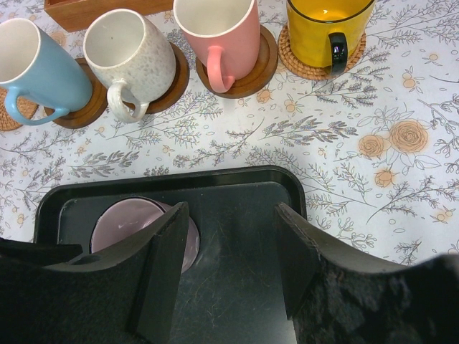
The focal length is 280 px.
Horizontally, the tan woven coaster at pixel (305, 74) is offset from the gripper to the right.
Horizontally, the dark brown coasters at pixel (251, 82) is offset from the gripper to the right.
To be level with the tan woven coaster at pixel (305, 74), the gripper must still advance 23.8 centimetres.
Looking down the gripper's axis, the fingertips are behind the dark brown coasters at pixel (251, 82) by 23.5 centimetres.
